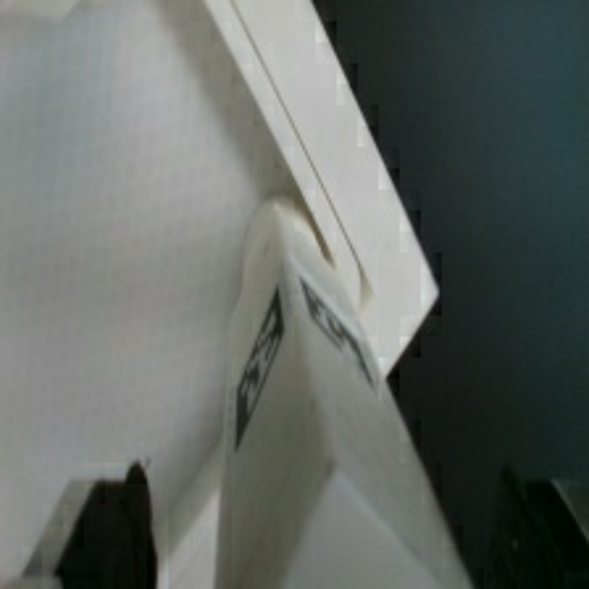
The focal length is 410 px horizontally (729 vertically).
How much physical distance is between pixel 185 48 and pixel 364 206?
0.268ft

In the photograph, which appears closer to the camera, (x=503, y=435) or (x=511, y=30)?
(x=511, y=30)

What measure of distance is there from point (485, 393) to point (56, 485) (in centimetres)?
21.4

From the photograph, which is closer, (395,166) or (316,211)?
(316,211)

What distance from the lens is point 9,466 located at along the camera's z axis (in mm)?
191

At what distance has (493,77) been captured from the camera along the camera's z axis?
192 millimetres

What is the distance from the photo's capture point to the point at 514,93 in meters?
0.195

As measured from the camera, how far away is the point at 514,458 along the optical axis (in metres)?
0.229

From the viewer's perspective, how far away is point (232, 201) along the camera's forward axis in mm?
183

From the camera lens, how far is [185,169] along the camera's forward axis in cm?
17.9

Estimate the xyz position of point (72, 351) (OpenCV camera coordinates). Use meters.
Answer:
(-0.101, 0.015, 0.186)

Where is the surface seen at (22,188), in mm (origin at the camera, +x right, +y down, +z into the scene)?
(-114, -24, 172)

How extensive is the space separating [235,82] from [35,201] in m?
0.088

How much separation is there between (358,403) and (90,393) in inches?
6.08

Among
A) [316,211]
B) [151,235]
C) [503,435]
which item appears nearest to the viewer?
[316,211]

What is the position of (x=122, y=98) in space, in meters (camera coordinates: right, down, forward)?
(-0.073, -0.044, 0.171)

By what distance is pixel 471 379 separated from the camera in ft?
0.711

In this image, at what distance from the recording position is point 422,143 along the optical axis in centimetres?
19.3

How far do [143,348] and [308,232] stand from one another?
0.084m

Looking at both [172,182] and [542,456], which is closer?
[172,182]

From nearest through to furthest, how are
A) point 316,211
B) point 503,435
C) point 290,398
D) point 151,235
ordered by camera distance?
point 290,398 < point 316,211 < point 151,235 < point 503,435

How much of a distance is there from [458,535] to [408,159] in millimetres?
123

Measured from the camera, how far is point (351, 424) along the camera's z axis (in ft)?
0.224
